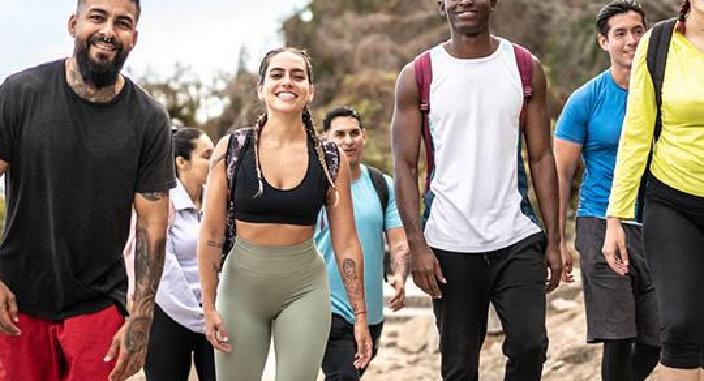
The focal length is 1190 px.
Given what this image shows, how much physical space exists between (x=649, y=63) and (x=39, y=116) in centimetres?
260

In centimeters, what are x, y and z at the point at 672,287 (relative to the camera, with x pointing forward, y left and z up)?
(498, -136, -41)

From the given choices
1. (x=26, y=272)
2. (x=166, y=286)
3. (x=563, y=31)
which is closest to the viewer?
(x=26, y=272)

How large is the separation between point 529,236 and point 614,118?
1708 millimetres

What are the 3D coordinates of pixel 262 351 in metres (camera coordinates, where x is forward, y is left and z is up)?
(5.74, 0.42, -0.77)

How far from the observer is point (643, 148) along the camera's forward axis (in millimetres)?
5152

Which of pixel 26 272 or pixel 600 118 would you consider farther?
pixel 600 118

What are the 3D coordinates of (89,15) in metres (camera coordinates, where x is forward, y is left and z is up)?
(5.16, 1.10, 0.74)

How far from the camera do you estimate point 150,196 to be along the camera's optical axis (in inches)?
206

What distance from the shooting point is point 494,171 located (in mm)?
5472

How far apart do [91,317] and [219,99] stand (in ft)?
85.2

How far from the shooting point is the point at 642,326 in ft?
21.8

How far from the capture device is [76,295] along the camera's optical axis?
5033 millimetres

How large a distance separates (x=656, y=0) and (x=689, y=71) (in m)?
15.4

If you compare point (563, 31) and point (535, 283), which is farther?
point (563, 31)

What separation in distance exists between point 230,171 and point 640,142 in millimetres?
1917

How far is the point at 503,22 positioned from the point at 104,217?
2294 centimetres

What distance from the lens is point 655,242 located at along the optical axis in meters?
5.08

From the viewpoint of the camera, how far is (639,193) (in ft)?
17.2

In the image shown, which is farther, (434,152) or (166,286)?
(166,286)

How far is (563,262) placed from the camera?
5705 millimetres

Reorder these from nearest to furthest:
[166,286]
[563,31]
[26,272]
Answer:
[26,272] → [166,286] → [563,31]

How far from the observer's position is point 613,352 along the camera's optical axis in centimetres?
655
